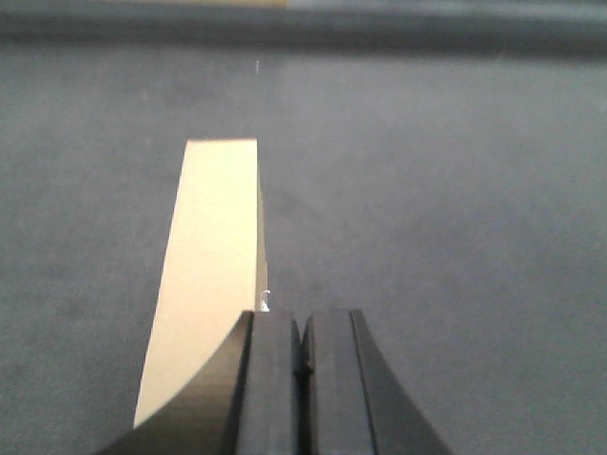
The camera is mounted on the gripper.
Okay, the spot at (126, 307) versus the spot at (49, 393): which one's closer to the camera? -> the spot at (49, 393)
What is the Euclidean distance between the spot at (139, 195) and the spot at (485, 332)? -> 37.4 centimetres
From the camera, how far is the spot at (150, 308)? -> 42.1 centimetres
